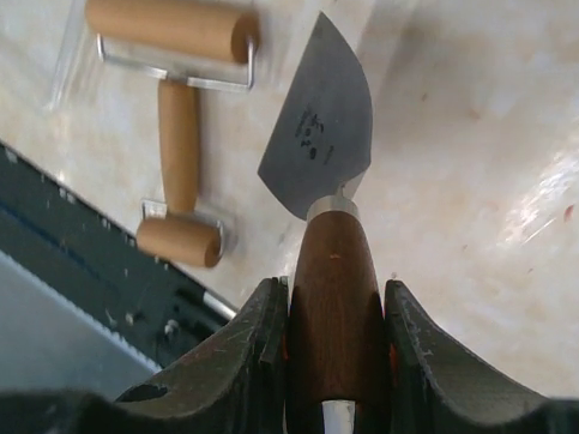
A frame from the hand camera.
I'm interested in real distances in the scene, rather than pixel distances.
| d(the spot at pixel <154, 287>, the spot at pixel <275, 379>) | 37.7 cm. |
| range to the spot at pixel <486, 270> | 30.1 cm. |
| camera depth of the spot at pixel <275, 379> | 9.1 cm. |
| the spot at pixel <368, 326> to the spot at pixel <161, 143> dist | 26.7 cm. |
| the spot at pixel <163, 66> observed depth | 35.6 cm. |
